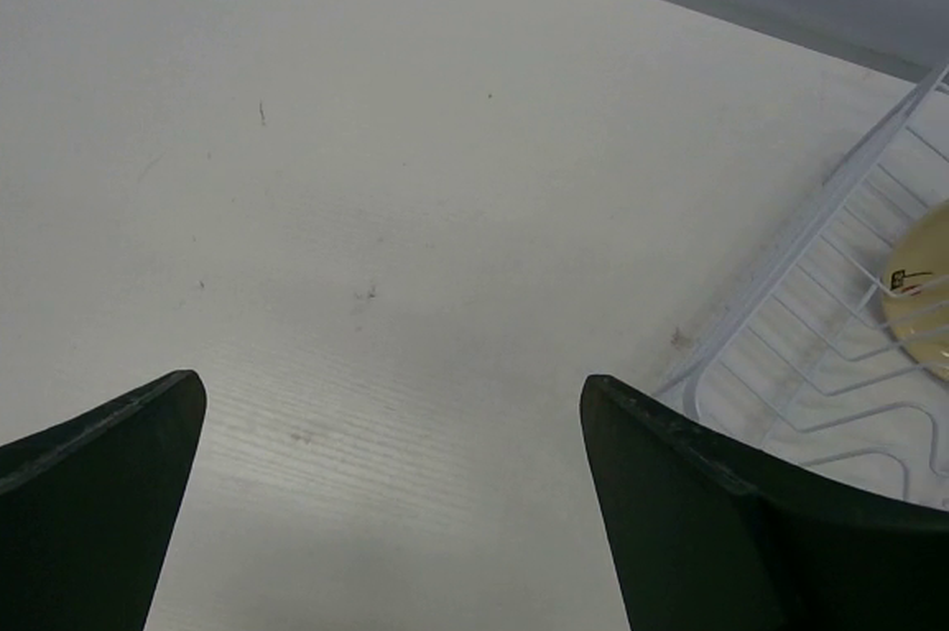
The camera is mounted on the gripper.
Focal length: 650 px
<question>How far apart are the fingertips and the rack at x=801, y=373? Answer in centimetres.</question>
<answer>35.1</answer>
